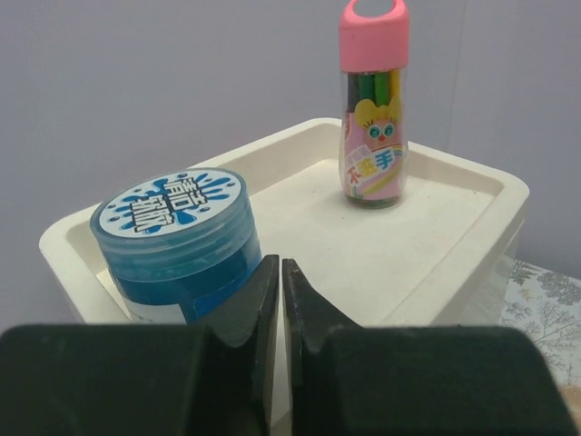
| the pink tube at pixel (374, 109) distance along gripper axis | 11.8 centimetres |
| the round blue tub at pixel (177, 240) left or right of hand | Left |
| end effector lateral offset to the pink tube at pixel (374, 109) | Right by 5.9 centimetres |
